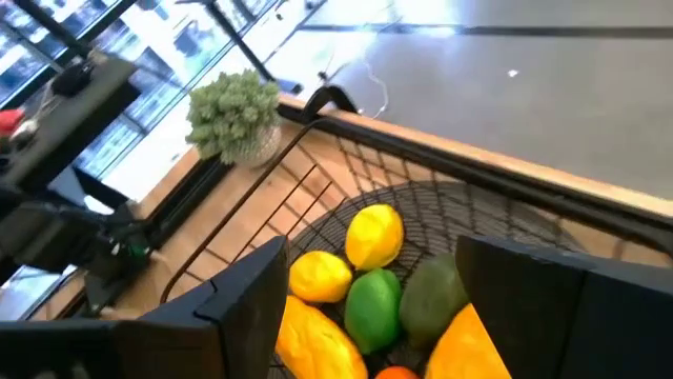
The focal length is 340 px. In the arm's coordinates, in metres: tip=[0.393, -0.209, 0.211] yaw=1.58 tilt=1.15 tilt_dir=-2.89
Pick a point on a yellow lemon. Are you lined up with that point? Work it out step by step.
Yellow lemon: pixel (374, 235)
Where the gripper would land if lowered straight down: (480, 367)
Gap right in the image ≈ -0.067 m
Gap up in the image ≈ 0.124 m
Image right, in the arm's axes = (cos(yaw), sin(yaw)) = (cos(1.58), sin(1.58)) = (-0.009, 1.000)
Image up, in the arm's axes = (-sin(yaw), cos(yaw)) = (-1.000, -0.009)
Move = gap right × image right + gap up × image up = -0.067 × (-0.009, 1.000) + 0.124 × (-1.000, -0.009) = (-0.123, -0.068) m
New position = tip + move = (0.393, -0.209) + (-0.123, -0.068) = (0.270, -0.277) m
Length of the move = √((-0.123)² + (-0.068)²) = 0.141 m
Lined up (within 0.02 m)? 0.141 ≥ 0.02, so no
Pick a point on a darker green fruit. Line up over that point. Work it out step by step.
Darker green fruit: pixel (433, 298)
Where the gripper would land if lowered straight down: (480, 367)
Gap right in the image ≈ -0.024 m
Gap up in the image ≈ 0.054 m
Image right, in the arm's axes = (cos(yaw), sin(yaw)) = (cos(1.58), sin(1.58)) = (-0.009, 1.000)
Image up, in the arm's axes = (-sin(yaw), cos(yaw)) = (-1.000, -0.009)
Move = gap right × image right + gap up × image up = -0.024 × (-0.009, 1.000) + 0.054 × (-1.000, -0.009) = (-0.054, -0.024) m
New position = tip + move = (0.393, -0.209) + (-0.054, -0.024) = (0.339, -0.233) m
Length of the move = √((-0.054)² + (-0.024)²) = 0.059 m
Lined up before the move (within 0.02 m)? 0.059 ≥ 0.02, so no
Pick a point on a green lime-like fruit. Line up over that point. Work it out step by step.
Green lime-like fruit: pixel (374, 294)
Where the gripper would land if lowered straight down: (480, 367)
Gap right in the image ≈ -0.071 m
Gap up in the image ≈ 0.068 m
Image right, in the arm's axes = (cos(yaw), sin(yaw)) = (cos(1.58), sin(1.58)) = (-0.009, 1.000)
Image up, in the arm's axes = (-sin(yaw), cos(yaw)) = (-1.000, -0.009)
Move = gap right × image right + gap up × image up = -0.071 × (-0.009, 1.000) + 0.068 × (-1.000, -0.009) = (-0.067, -0.072) m
New position = tip + move = (0.393, -0.209) + (-0.067, -0.072) = (0.326, -0.281) m
Length of the move = √((-0.067)² + (-0.072)²) = 0.098 m
Lined up before the move (within 0.02 m)? 0.098 ≥ 0.02, so no
